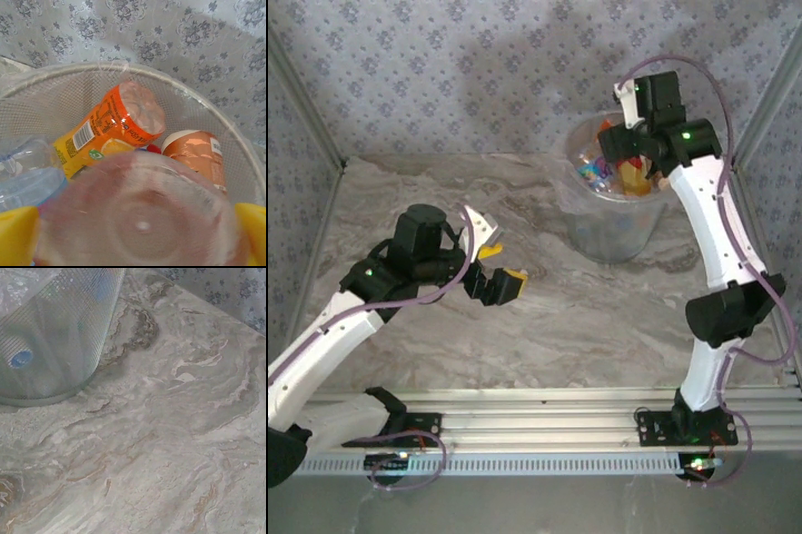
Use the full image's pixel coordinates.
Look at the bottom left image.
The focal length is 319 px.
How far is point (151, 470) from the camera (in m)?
0.420
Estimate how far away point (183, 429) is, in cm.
47.0
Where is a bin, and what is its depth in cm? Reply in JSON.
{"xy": [35, 332], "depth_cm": 34.0}
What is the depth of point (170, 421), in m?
0.471
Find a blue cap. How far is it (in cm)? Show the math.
Pixel: (21, 358)
Edge pixels: (10, 365), (31, 352)
Apparent span = sqrt((31 - 10)^2 + (365 - 352)^2) = 25 px
Physical span: about 2.9 cm
Depth = focal length * physical span / apparent span = 319 * 2.9 / 25 = 37.0 cm
